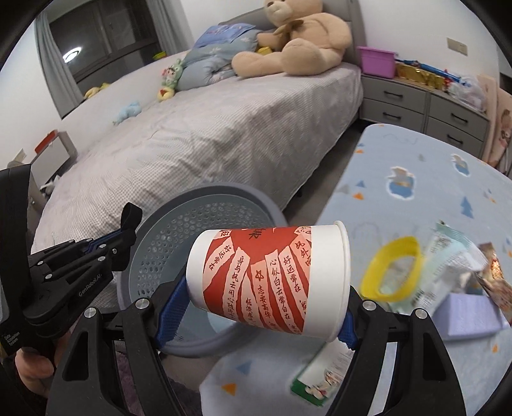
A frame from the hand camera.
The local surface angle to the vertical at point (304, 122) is 5°.
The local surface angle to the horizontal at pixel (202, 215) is 84°.
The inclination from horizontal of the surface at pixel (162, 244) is 84°.
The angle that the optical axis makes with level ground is 45°.
